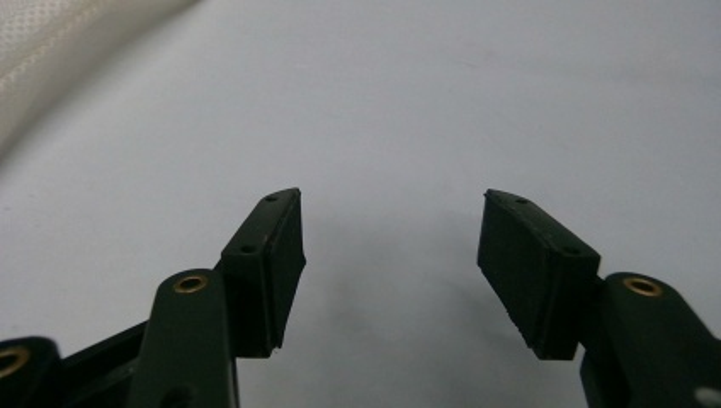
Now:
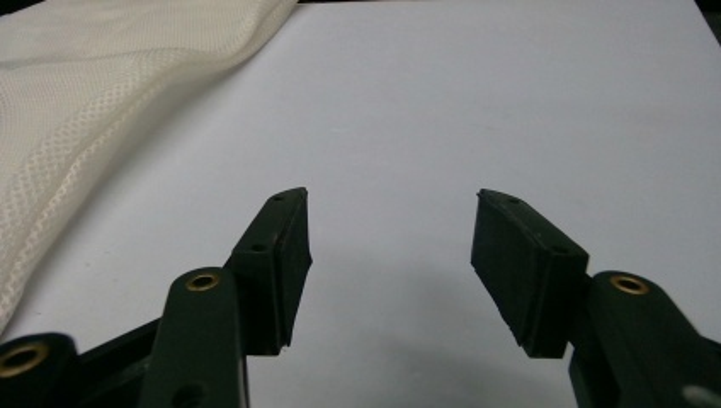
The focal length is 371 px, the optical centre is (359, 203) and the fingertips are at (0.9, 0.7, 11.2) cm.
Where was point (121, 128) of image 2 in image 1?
[49, 55]
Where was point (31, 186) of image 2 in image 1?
out of view
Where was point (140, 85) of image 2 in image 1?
[70, 5]
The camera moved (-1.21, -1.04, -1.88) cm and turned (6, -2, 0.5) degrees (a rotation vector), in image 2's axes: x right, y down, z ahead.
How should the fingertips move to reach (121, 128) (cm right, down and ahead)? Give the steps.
Match in image 1: (49, 55)
Lens distortion: small
With the camera's turn undone = (49, 55) rotated by (-6, 2, -0.5) degrees = (79, 104)
Shift in x = 79 − 121 = -42 px
Pixels from centre = 79 − 359 = -280 px
Depth = (focal length × move right − pixels from centre × move ahead) ÷ shift = (371 × (-1.21) − (-280) × (-1.88)) ÷ (-42) = (-448.91 − 526.4) ÷ (-42) = -975.31 ÷ (-42) = 23.2 cm
Right of the camera ≈ -15.1 cm
Down from the camera ≈ -4.8 cm
From the fingertips = (right, down, depth) − fingertips = (-15.1, -4.8, 23.2) − (0.9, 0.7, 11.2) = (-16.0, -5.5, 12.0) cm
Between the fingers? no
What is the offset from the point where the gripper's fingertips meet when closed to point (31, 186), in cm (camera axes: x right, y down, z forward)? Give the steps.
Match in image 1: out of view, so can't triangulate
Depth ≈ 19.6 cm
Right of the camera ≈ -17.5 cm
Down from the camera ≈ -0.9 cm
From the fingertips = (right, down, depth) − fingertips = (-17.5, -0.9, 19.6) − (0.9, 0.7, 11.2) = (-18.4, -1.6, 8.4) cm
Between the fingers? no
